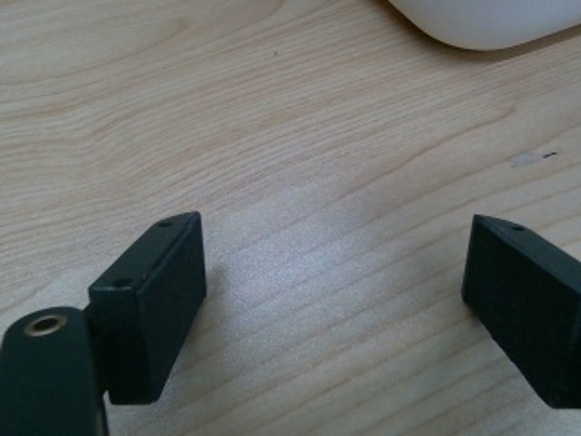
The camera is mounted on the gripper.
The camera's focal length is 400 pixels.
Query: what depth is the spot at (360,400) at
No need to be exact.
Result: around 9 centimetres
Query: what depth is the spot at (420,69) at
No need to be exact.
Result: around 15 centimetres
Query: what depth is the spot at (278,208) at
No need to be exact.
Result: around 12 centimetres
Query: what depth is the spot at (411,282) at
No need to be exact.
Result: around 11 centimetres
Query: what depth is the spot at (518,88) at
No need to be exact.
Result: around 14 centimetres
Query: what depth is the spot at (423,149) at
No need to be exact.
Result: around 13 centimetres
